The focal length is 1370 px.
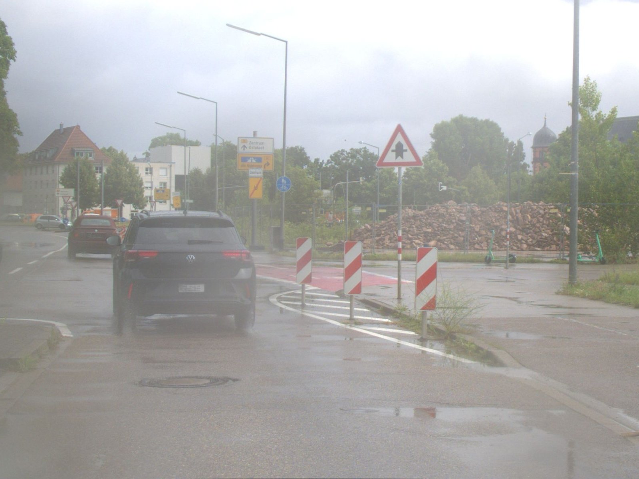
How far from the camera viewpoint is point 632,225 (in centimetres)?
4749

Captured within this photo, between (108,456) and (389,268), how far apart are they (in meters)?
11.2

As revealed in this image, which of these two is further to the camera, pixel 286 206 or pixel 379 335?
pixel 286 206

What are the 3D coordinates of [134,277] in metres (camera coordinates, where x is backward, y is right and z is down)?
(-16.53, -2.24, 0.46)

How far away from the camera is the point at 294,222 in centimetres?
2268

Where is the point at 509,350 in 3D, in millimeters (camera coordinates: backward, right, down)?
(-14366, 1987, 1154)

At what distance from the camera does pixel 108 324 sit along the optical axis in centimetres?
1649

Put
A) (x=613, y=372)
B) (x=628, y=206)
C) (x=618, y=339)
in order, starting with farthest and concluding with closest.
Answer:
(x=628, y=206) → (x=618, y=339) → (x=613, y=372)

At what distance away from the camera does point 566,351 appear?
14.3m

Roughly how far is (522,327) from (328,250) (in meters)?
6.22

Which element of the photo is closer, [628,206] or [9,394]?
[9,394]

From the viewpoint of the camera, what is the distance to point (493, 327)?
1619cm

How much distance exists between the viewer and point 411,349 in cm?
1625

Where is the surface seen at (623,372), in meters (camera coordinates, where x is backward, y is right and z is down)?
(-12.86, 2.85, 1.24)

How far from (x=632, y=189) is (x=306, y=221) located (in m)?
30.8

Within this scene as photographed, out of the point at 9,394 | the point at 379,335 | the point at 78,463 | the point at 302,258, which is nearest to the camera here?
the point at 78,463

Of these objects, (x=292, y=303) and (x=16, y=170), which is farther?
(x=16, y=170)

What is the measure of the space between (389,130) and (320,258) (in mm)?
3891

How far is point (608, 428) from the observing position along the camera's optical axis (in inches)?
379

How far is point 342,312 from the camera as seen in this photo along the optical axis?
19.4 metres

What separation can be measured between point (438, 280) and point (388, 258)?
122 inches

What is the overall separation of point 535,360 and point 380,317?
6001 millimetres

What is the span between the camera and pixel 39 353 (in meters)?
13.4
